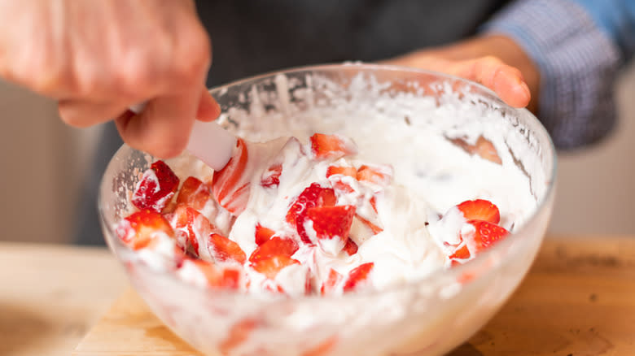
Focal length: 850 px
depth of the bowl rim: 41.8 centimeters
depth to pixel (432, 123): 62.2 centimeters
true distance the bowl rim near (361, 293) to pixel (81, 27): 19.1 centimeters
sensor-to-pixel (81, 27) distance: 42.0 centimeters
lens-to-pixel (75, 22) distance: 42.0 centimeters
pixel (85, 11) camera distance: 42.3 centimeters
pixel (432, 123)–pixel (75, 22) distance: 29.0 centimeters
